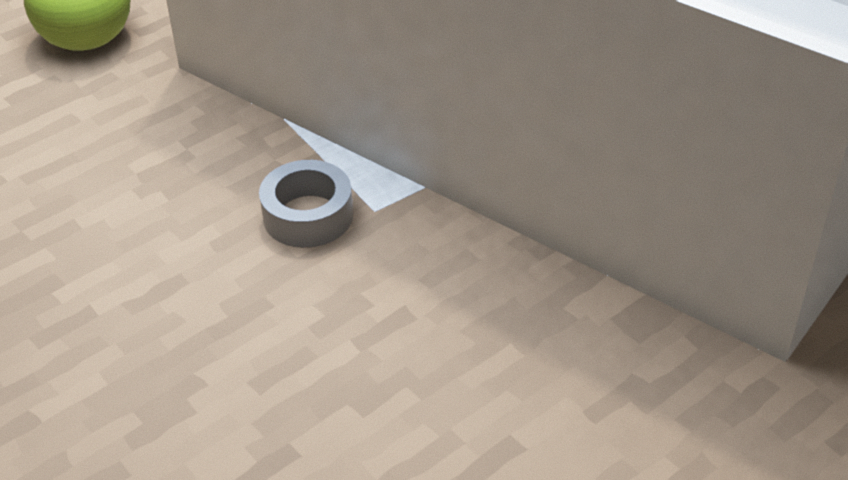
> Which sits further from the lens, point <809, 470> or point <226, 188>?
Point <226, 188>
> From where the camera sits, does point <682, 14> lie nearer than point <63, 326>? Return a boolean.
True
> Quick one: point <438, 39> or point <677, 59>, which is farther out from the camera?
Point <438, 39>
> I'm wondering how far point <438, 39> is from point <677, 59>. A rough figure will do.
13 cm
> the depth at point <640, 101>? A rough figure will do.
55 cm
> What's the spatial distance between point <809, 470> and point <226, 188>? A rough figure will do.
34 cm
